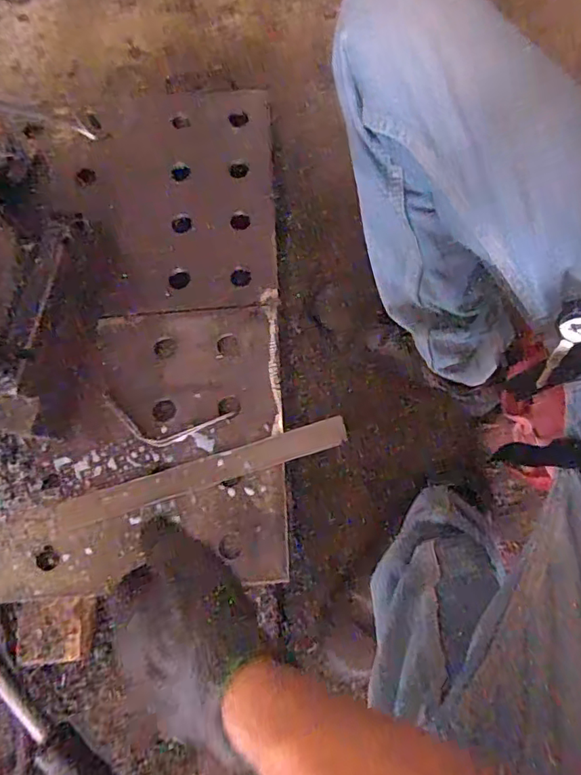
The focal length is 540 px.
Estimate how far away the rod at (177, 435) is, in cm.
59.5
